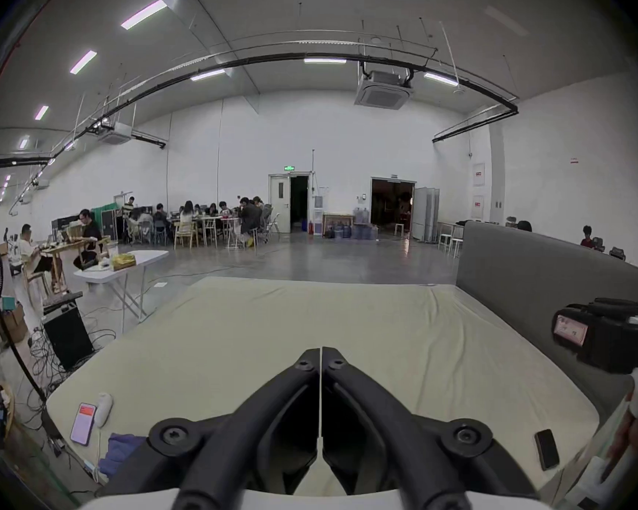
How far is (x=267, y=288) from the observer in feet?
4.411

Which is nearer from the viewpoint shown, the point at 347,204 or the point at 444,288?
the point at 444,288

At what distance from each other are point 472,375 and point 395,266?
11.041 ft

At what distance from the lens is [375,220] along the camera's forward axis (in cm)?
765.4

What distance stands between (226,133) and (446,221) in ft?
28.743

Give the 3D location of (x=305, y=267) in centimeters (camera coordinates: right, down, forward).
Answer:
(-23.6, 21.4, 357.3)

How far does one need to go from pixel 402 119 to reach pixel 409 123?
10.96 inches

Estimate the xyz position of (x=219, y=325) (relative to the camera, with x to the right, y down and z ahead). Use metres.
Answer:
(-0.466, 0.330, 0.880)

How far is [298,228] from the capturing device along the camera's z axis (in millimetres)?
7700

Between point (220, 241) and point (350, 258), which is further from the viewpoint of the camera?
point (220, 241)

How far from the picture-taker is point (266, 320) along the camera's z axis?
0.962 metres

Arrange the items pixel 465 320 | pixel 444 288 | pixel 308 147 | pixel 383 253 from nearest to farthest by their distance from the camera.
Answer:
pixel 465 320, pixel 444 288, pixel 383 253, pixel 308 147

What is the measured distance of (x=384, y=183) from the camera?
23.090 ft

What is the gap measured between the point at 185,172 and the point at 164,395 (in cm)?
851.7

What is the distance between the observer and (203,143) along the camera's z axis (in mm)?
6361

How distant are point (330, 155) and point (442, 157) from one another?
13.949ft

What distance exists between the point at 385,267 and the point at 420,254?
1.667 metres

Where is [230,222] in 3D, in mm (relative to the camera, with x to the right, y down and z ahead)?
(-2188, -807, 4856)

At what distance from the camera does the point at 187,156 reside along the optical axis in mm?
6456

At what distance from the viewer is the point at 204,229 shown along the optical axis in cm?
500.2

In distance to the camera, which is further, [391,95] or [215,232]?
[215,232]

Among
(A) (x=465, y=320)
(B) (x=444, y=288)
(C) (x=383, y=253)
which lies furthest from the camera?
(C) (x=383, y=253)

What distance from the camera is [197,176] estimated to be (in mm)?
6654
